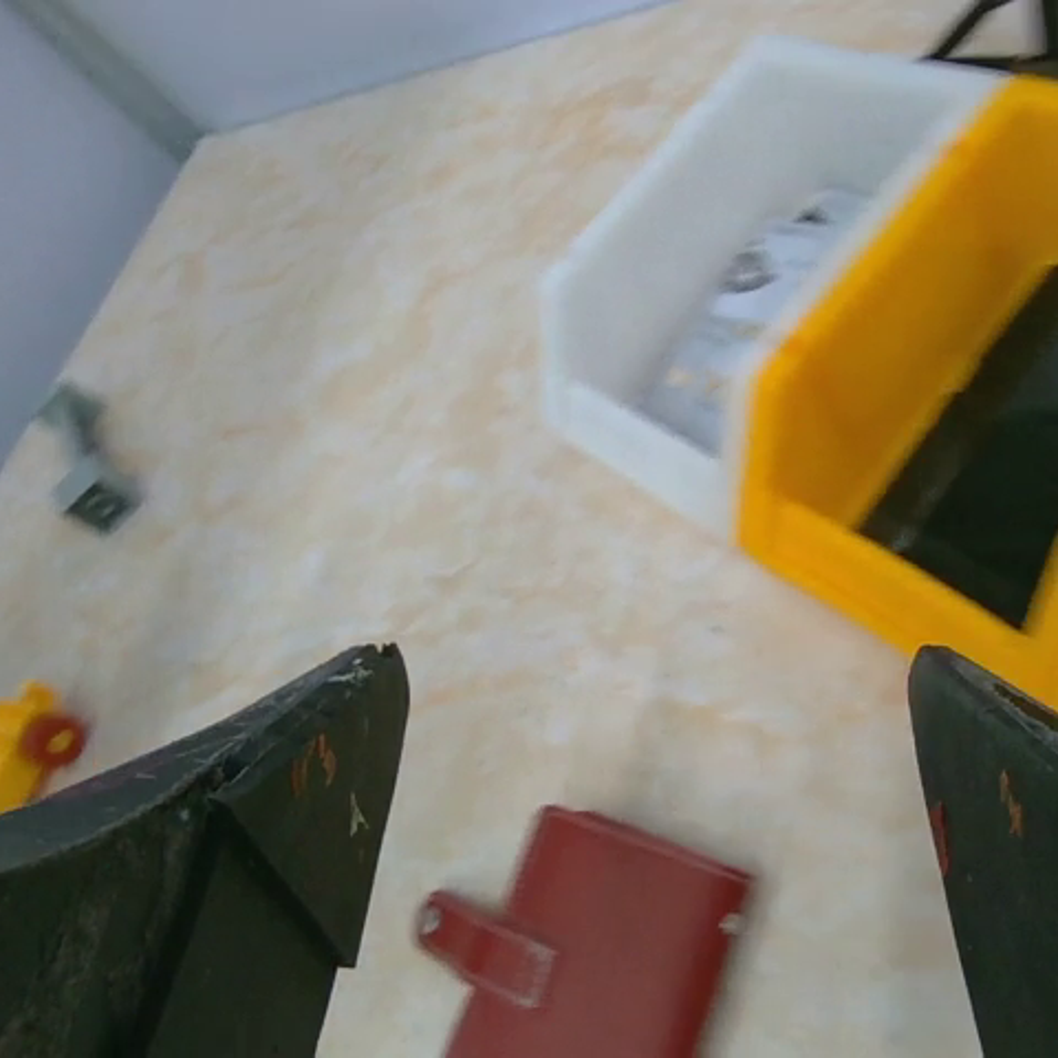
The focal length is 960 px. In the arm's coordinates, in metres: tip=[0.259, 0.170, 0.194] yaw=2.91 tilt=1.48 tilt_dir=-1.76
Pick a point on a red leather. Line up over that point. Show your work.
Red leather: pixel (594, 964)
Going straight down, the gripper lands at: (922, 911)
Gap right in the picture ≈ -0.099 m
Gap up in the picture ≈ -0.010 m
Picture right, in the arm's axes = (cos(yaw), sin(yaw)) = (cos(2.91), sin(2.91)) = (-0.973, 0.230)
Picture up, in the arm's axes = (-sin(yaw), cos(yaw)) = (-0.230, -0.973)
Move = gap right · picture right + gap up · picture up = -0.099 · (-0.973, 0.230) + (-0.010) · (-0.230, -0.973) = (0.099, -0.013) m
Target = tip + move = (0.259, 0.170) + (0.099, -0.013) = (0.358, 0.157) m
Length of the move = √(0.099² + (-0.013)²) = 0.100 m
Lined up to begin with (within 0.02 m)? 0.100 ≥ 0.02, so no
